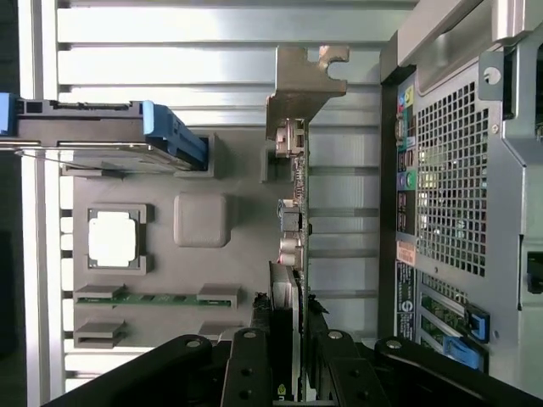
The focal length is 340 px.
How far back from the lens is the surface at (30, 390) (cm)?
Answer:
32.7
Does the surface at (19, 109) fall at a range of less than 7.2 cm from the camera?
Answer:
no
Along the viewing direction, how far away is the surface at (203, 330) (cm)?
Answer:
30.5
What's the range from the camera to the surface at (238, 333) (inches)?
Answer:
4.2
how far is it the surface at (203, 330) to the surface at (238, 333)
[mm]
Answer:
218
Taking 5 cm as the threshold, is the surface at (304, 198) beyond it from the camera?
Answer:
yes
